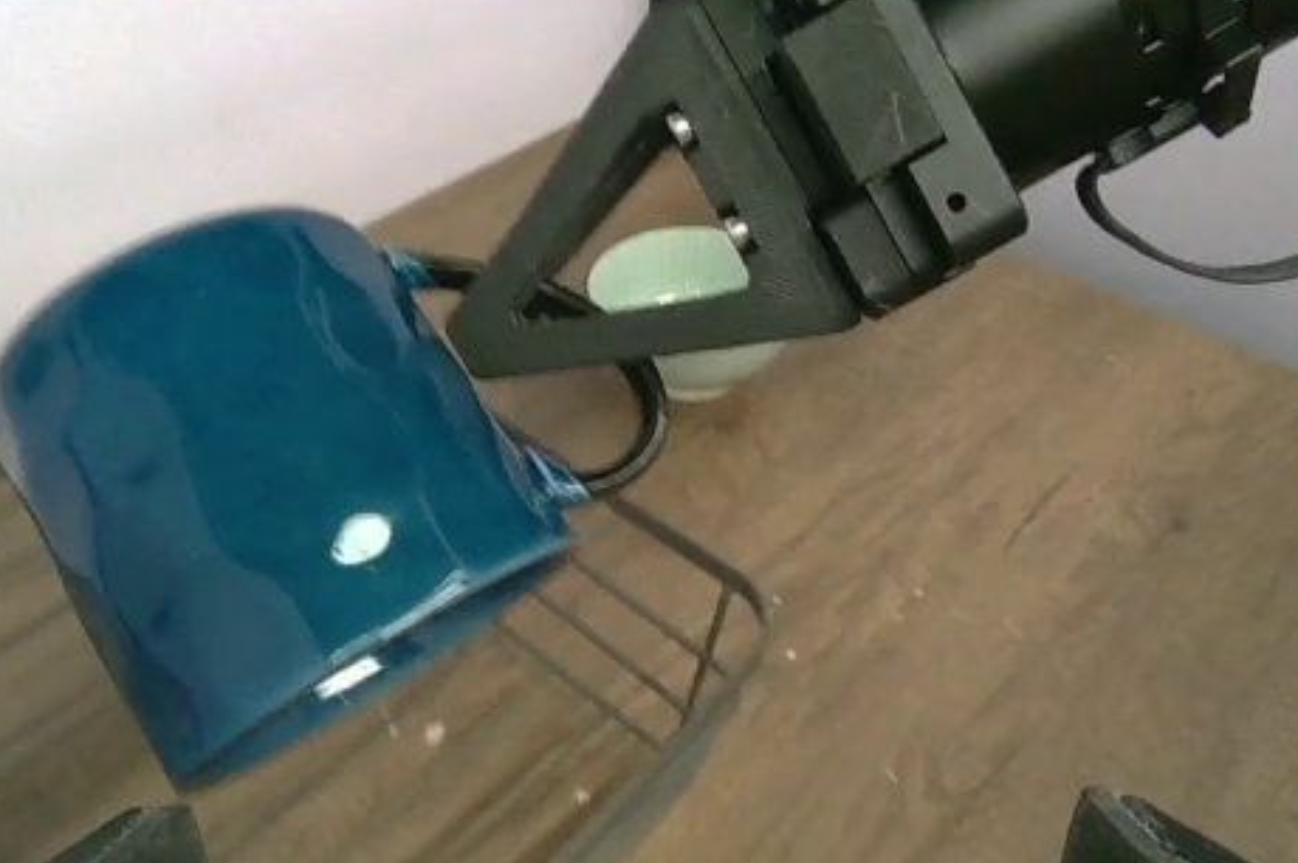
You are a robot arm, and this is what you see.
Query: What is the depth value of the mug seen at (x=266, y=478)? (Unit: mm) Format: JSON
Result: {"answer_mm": 178}
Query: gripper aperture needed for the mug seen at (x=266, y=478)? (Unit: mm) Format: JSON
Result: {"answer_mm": 78}
